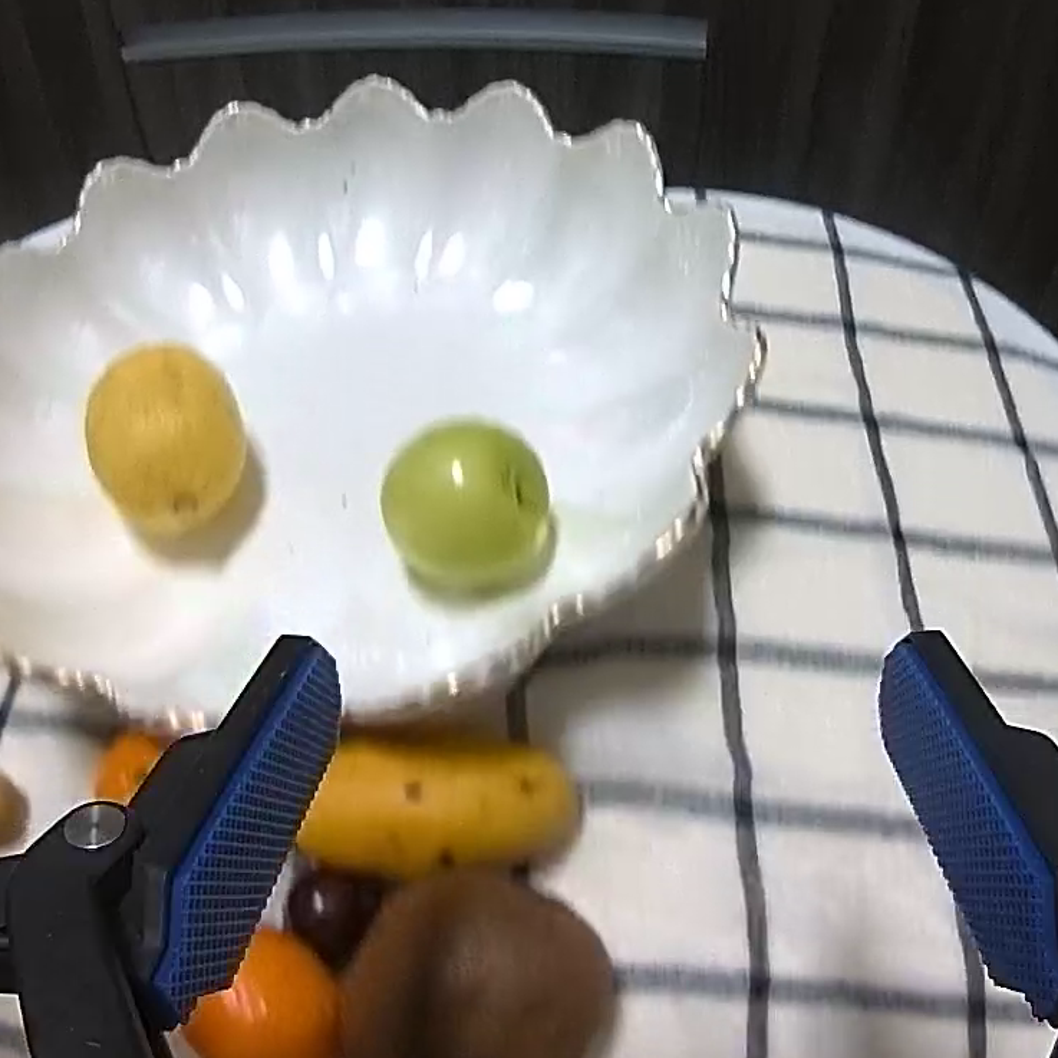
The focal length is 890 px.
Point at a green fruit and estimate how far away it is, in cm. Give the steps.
Location: (462, 497)
Endpoints: (458, 421), (472, 593)
Span in the image = √((472 − 458)² + (593 − 421)²) = 173 px
True span ≈ 4.9 cm
Depth = focal length × true span ÷ span in the image = 890 × 4.9 ÷ 173 = 25.2 cm
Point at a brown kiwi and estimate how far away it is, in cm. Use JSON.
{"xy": [478, 996], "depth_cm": 15.0}
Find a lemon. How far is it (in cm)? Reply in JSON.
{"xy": [167, 451], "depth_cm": 24.6}
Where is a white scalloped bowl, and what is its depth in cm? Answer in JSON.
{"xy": [382, 270], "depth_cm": 37.0}
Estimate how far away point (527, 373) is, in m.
0.333
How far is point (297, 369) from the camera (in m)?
0.339
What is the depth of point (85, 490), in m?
0.282
